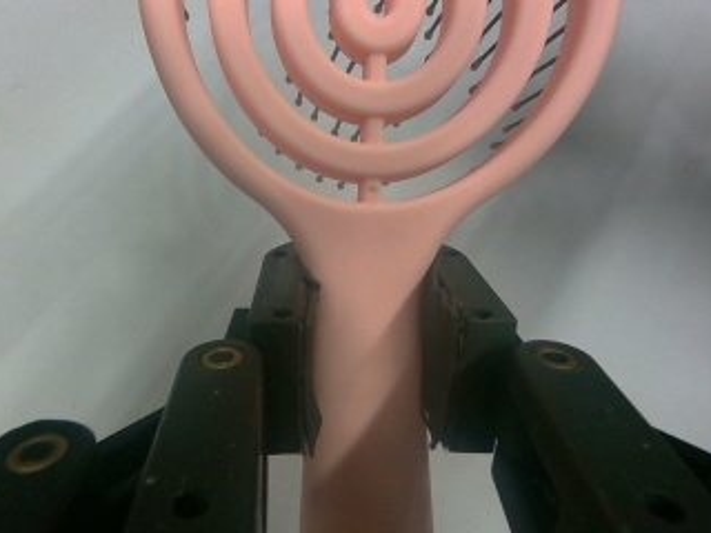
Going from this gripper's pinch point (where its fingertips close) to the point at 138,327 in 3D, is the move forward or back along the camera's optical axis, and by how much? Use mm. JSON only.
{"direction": "forward", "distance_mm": 56}

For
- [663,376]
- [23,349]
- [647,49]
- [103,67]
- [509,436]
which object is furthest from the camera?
[647,49]

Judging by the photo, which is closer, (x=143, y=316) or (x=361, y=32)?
(x=361, y=32)

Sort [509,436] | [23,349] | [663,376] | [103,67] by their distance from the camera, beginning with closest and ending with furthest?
[509,436] → [23,349] → [663,376] → [103,67]

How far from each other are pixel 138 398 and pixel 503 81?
148 millimetres

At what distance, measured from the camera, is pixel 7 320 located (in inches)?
6.50

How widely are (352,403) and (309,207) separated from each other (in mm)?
36

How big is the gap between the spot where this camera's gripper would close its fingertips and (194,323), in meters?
0.084

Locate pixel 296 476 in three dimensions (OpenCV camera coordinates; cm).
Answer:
(-1.9, 6.9, 15.6)

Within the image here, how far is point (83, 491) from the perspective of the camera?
2.08 inches

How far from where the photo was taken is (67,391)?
0.519ft

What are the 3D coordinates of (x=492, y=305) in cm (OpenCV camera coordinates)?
(2.2, 0.6, 8.2)

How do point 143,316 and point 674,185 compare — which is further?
point 674,185

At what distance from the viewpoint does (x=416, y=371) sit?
0.299 feet

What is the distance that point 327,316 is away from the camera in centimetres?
8.7

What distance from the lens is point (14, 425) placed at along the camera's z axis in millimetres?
152

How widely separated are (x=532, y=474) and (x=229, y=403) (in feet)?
0.137

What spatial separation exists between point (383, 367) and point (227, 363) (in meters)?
0.030

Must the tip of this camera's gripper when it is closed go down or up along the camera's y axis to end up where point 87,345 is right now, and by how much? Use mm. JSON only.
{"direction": "down", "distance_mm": 21}

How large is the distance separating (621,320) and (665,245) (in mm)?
42

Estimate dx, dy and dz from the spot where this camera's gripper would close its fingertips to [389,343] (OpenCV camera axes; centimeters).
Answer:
(0.6, 0.6, -2.6)

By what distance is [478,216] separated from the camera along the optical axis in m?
0.203

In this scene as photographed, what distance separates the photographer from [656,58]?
24.9cm

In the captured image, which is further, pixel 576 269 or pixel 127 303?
pixel 576 269

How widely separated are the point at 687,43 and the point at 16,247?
324mm

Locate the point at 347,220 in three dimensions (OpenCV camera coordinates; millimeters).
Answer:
(-1, -7, 79)

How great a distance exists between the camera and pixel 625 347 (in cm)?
18.8
